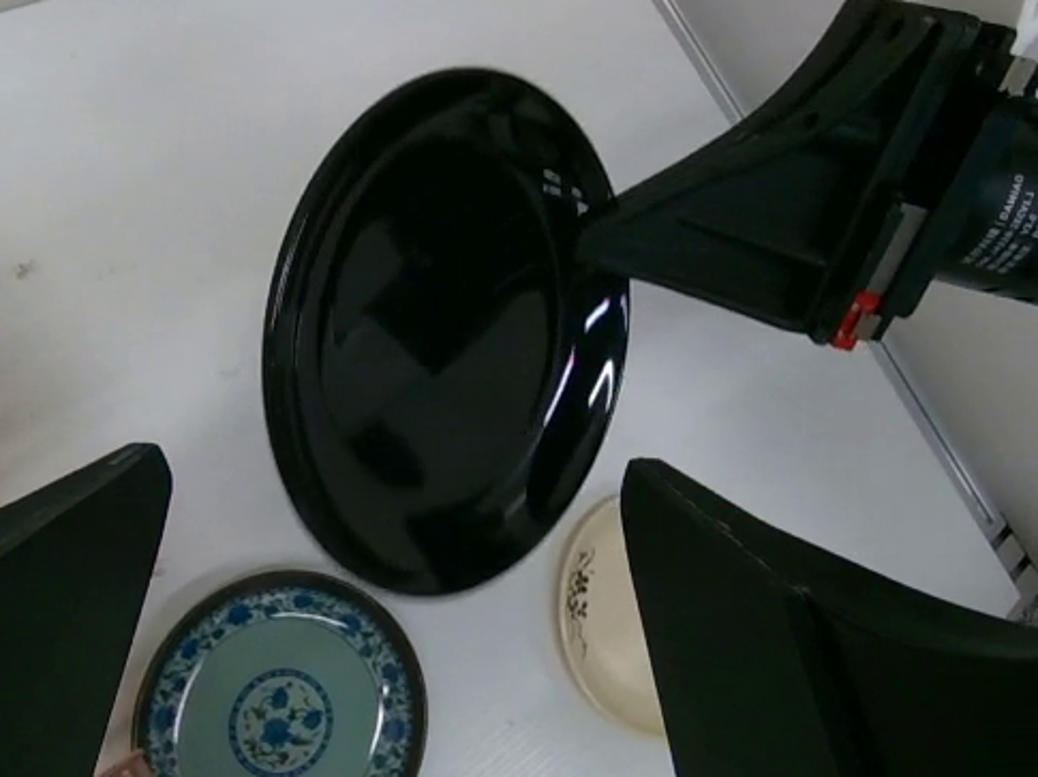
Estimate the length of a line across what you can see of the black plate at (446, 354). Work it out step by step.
Physical size ≈ 14.3 cm
Edge pixels: (445, 73), (445, 591)
Size in the image = 591 − 73 = 518 px
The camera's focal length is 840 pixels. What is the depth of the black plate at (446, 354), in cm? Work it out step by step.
Depth = focal length × physical size / size in the image = 840 × 14.3 / 518 = 23.2 cm
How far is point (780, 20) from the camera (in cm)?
67.9
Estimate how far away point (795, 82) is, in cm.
27.1
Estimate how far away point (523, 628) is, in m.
0.497
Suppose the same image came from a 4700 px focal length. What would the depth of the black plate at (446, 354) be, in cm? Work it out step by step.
Depth = focal length × physical size / size in the image = 4700 × 14.3 / 518 = 129.7 cm
